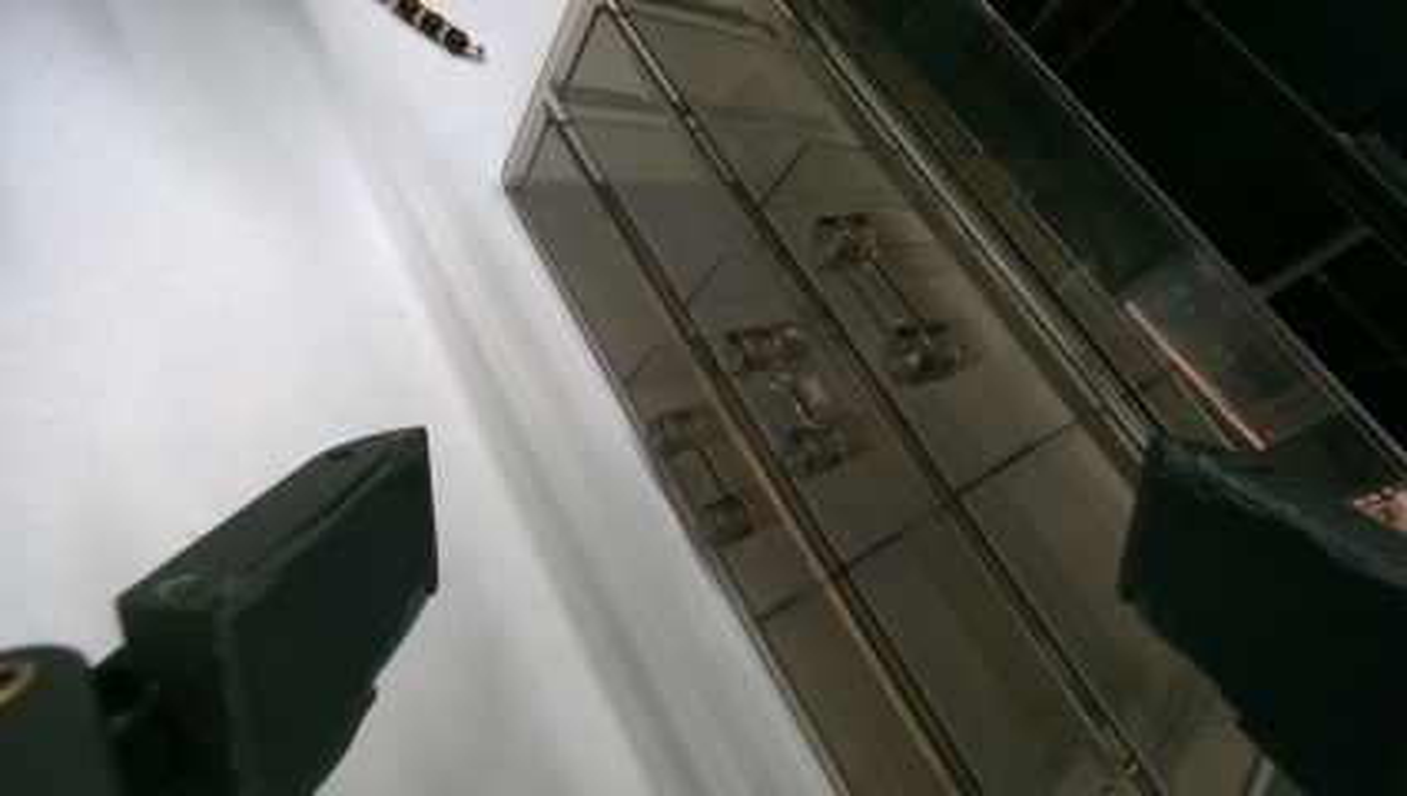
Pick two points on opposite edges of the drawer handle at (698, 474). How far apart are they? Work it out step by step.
Real size: about 3.3 cm
Edge pixels: (666, 415), (732, 538)
Size in the image = sqrt((732 - 666)^2 + (538 - 415)^2) = 140 px
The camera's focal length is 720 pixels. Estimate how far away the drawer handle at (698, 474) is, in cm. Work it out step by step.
Distance from the camera = focal length * real size / size in the image = 720 * 3.3 / 140 = 17.0 cm
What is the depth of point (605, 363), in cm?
20.1
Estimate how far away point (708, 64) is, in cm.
15.9
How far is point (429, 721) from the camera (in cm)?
13.5
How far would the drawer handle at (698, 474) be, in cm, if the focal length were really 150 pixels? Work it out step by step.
Distance from the camera = focal length * real size / size in the image = 150 * 3.3 / 140 = 3.5 cm
